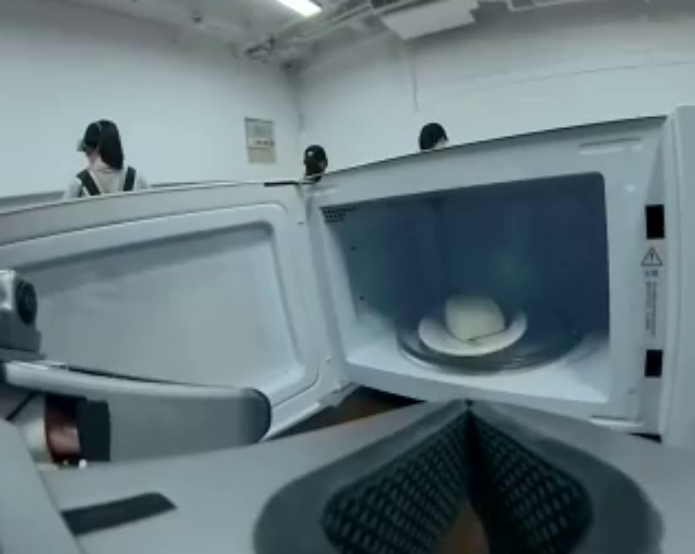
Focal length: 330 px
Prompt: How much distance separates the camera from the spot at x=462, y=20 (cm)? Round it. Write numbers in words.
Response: two hundred eighty-six centimetres

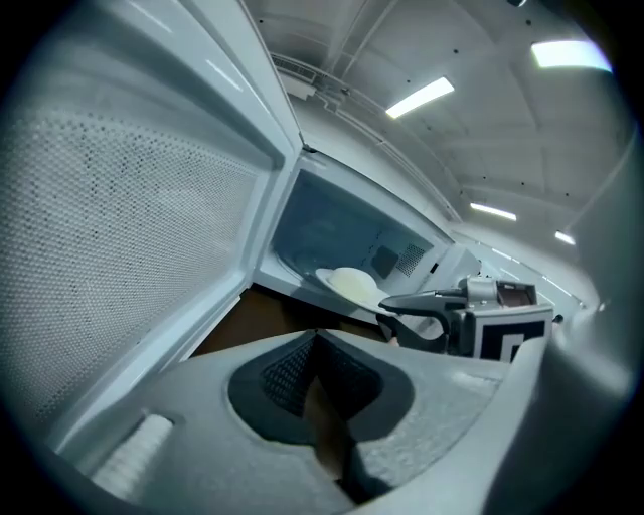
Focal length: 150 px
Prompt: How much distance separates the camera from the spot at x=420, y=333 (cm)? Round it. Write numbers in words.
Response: twenty-nine centimetres

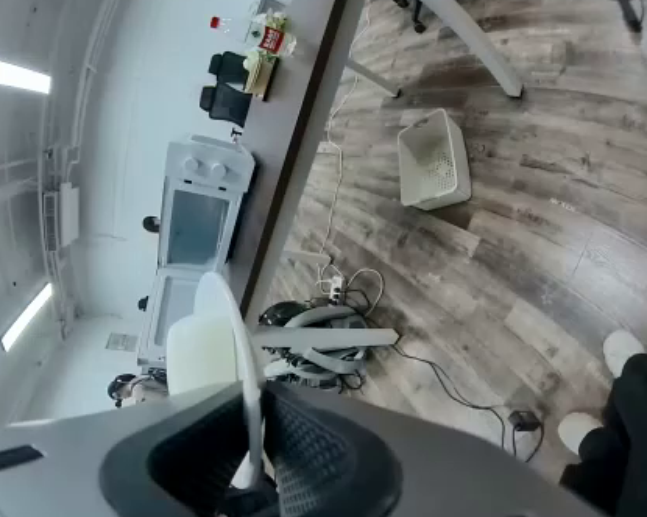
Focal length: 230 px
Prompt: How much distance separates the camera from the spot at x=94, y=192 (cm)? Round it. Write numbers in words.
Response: two hundred sixty centimetres

